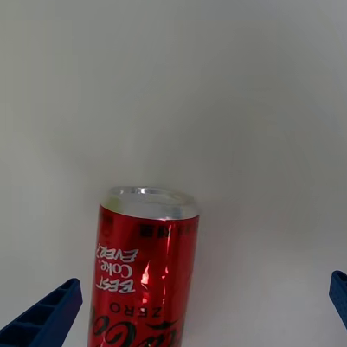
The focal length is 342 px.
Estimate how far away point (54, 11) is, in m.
0.20
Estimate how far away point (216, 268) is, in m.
0.20
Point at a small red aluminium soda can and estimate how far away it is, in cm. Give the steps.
Position in the image: (139, 298)
Edges: (92, 290), (187, 299)
Apparent size = √((187 − 92)² + (299 − 290)²) = 95 px
Actual size ≈ 4.9 cm
Depth = focal length × actual size / apparent size = 342 × 4.9 / 95 = 17.6 cm
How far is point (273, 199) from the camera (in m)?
0.19
